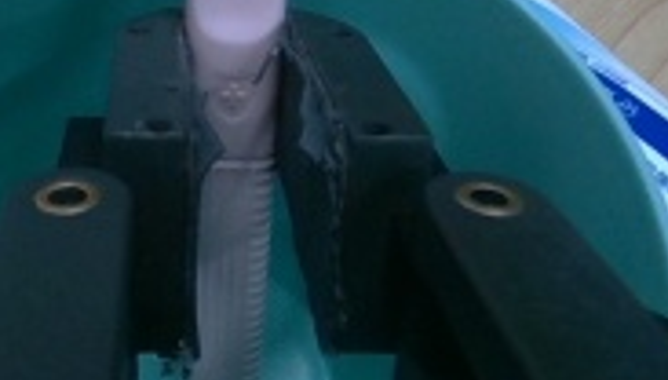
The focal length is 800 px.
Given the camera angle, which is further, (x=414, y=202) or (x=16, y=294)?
(x=414, y=202)

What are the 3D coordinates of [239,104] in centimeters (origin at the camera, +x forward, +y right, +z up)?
(10.2, -1.2, 1.1)

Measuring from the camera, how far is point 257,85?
102 millimetres

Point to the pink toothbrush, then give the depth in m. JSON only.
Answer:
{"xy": [239, 1], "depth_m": 0.098}

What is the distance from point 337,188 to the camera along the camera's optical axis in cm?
8.4

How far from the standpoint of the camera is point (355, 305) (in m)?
0.09

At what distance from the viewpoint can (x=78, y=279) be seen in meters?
0.06

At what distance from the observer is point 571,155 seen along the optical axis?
3.63 inches

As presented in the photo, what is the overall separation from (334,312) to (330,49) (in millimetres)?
32

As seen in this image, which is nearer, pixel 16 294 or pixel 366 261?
pixel 16 294

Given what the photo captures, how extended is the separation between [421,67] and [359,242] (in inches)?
1.14

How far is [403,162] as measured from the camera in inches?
3.27

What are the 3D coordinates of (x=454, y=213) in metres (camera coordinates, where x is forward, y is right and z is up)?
(0.078, 0.011, -0.002)

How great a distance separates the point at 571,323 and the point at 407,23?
4.7 centimetres

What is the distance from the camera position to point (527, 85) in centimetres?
9.4

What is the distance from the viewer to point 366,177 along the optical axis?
8.3 centimetres

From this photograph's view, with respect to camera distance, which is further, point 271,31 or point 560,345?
point 271,31
